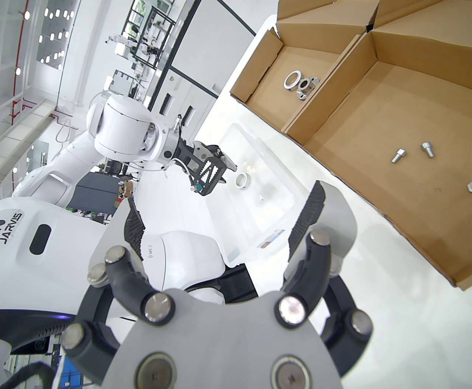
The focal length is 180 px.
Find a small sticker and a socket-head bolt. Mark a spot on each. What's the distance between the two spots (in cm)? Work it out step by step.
Small sticker: pixel (272, 238), depth ≈ 33.2 cm
Socket-head bolt: pixel (398, 156), depth ≈ 23.9 cm
Offset across the image ≈ 22.1 cm
Depth offset = 33.2 - 23.9 = 9.3 cm
Total distance = √(offset across the image² + depth offset²) = √(22.1² + 9.3²) = 24.0 cm
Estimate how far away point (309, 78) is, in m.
0.404
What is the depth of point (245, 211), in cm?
48.7
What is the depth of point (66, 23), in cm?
441.5
